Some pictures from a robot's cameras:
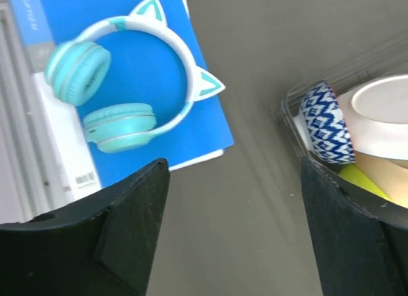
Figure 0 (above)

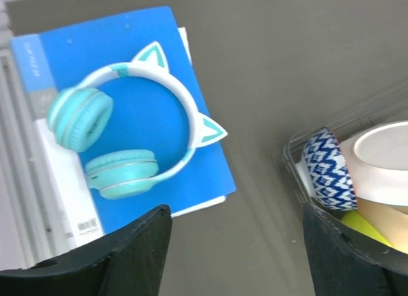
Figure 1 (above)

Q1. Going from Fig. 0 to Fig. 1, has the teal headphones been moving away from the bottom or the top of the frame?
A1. the top

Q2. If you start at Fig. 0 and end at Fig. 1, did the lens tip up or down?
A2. up

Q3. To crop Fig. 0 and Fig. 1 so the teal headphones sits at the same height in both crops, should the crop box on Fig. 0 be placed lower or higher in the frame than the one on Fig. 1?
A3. higher

